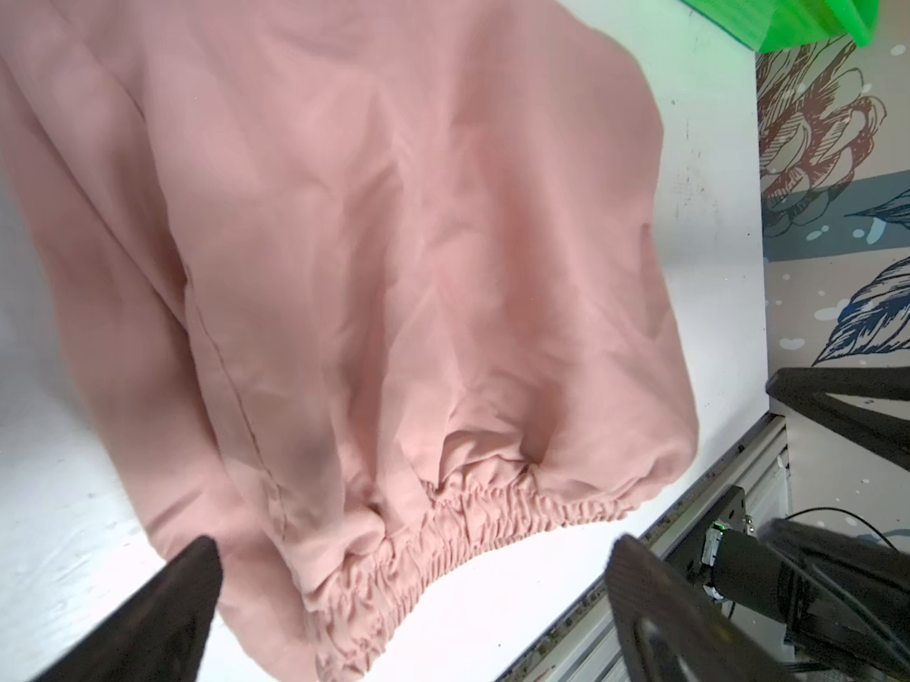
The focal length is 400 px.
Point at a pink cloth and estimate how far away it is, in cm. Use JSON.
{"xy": [332, 178], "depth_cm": 14.5}
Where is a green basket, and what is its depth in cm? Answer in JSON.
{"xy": [776, 15], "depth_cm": 40.0}
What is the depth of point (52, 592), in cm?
13.0
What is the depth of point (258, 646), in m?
0.152
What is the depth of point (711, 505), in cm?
43.0
